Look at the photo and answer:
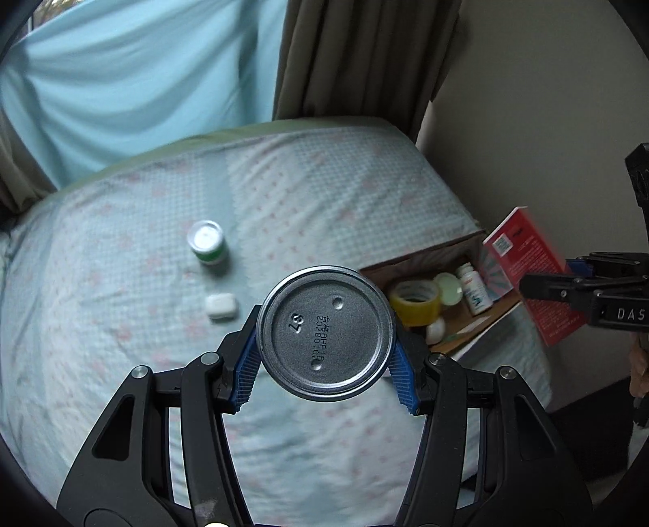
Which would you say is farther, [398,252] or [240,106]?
[240,106]

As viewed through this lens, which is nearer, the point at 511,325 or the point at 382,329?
the point at 382,329

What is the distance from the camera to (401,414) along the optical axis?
34.2cm

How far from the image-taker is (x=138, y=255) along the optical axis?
431 millimetres

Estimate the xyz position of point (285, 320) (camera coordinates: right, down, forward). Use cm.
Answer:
(-1.5, 2.9, 9.9)

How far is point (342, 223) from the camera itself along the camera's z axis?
532 millimetres

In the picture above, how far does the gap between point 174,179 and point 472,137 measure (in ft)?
3.011

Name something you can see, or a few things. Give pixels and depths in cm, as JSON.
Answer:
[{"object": "metal can", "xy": [326, 333], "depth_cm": 9.8}]

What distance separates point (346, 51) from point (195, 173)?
591 millimetres

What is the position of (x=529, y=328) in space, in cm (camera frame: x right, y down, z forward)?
(50.6, 19.0, 43.3)

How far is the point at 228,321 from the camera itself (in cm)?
40.2

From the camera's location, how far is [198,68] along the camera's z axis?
616 mm

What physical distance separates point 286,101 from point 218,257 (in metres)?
0.578

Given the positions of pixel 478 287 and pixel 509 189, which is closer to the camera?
pixel 478 287

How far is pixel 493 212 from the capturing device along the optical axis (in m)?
0.688

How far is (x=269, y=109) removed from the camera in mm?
824

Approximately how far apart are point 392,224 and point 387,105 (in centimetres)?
58.7

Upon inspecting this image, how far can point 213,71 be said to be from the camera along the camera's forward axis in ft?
2.147
